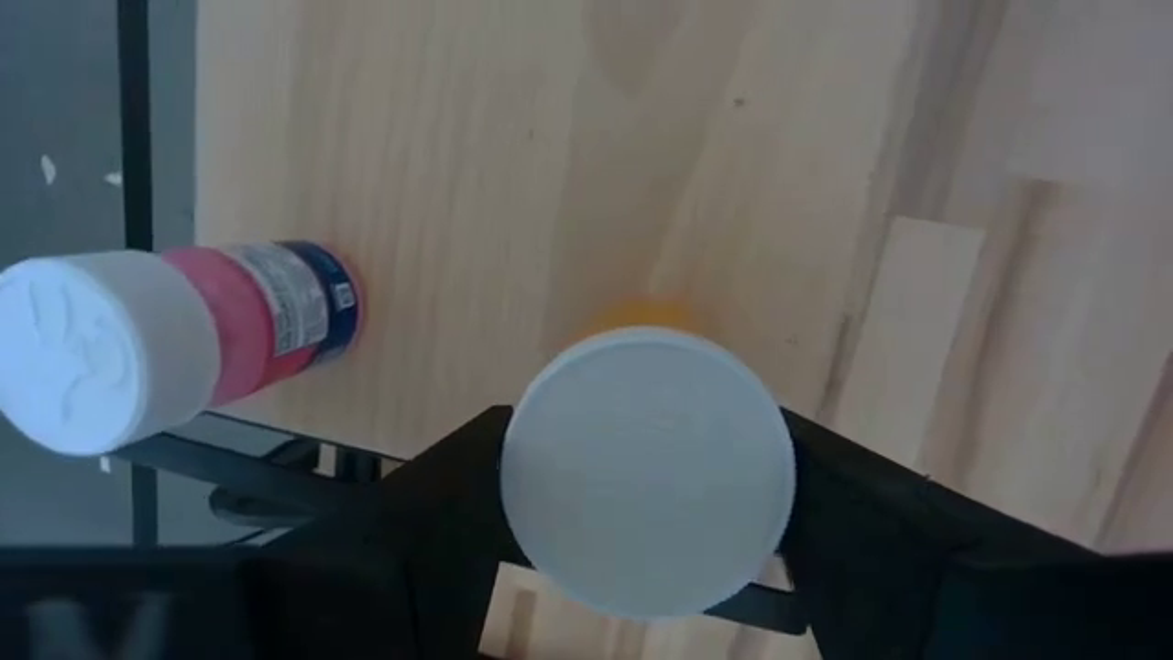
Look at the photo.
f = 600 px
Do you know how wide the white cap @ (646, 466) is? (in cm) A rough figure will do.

About 4 centimetres

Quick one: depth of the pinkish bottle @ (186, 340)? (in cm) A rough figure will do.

About 12 centimetres

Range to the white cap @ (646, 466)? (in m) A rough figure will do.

About 0.09 metres

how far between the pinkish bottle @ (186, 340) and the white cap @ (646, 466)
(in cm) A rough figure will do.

About 9 centimetres

